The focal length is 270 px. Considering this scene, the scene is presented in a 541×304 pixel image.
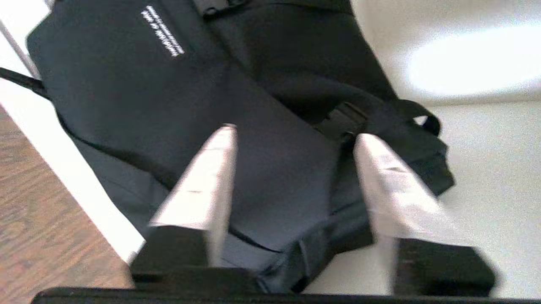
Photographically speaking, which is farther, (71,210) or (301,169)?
(71,210)

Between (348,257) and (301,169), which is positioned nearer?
(301,169)

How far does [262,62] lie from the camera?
29.4 cm

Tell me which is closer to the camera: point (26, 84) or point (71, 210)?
point (26, 84)

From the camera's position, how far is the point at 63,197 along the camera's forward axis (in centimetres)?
33.1

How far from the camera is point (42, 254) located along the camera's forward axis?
0.32 metres

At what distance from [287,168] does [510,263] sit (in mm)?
223

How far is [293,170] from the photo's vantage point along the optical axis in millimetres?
224

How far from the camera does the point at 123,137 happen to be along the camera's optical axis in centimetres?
24.9

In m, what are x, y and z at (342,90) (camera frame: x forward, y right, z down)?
(0.282, 0.073, -0.066)

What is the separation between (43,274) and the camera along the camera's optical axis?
1.069ft

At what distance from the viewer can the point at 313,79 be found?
11.50 inches

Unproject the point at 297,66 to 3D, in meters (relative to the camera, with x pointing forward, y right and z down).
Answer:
(0.308, 0.028, -0.099)

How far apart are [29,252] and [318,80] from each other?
0.39 m

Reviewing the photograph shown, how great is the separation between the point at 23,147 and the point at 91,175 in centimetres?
9.0

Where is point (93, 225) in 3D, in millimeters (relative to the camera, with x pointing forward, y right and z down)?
(356, -235, 93)

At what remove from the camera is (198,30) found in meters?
0.25

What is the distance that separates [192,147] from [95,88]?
103mm

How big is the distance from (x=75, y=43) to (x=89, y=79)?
31mm

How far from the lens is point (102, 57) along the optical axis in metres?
0.24

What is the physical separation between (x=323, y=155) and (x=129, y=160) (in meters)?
0.17
